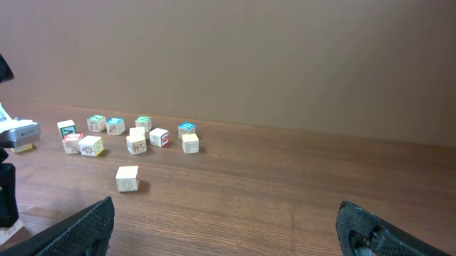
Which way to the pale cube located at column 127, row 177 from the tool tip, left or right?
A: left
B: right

A

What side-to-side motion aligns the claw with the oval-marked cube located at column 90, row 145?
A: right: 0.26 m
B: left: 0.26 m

B

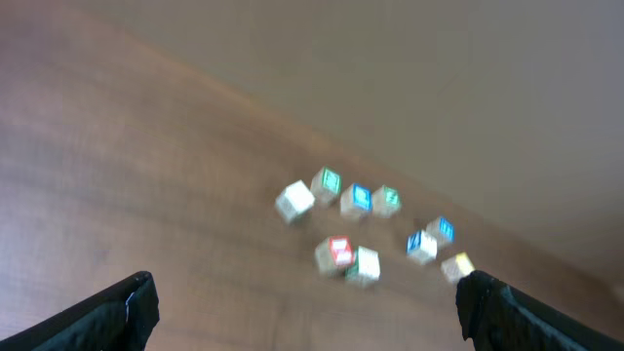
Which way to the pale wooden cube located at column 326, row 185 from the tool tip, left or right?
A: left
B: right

B

